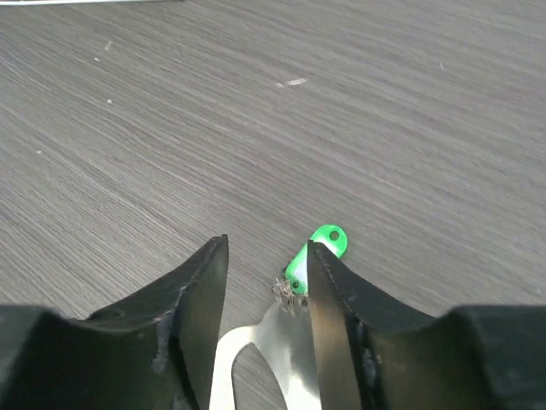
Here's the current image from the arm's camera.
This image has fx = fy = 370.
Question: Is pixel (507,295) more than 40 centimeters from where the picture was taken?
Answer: No.

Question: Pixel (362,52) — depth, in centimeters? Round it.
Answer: About 29 centimeters.

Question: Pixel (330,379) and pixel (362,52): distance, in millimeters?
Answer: The distance is about 266 millimeters.

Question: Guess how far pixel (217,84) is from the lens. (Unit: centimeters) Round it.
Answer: Close to 31 centimeters.

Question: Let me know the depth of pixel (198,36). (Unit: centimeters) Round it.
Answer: I'd estimate 33 centimeters.

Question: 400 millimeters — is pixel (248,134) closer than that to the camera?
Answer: Yes.

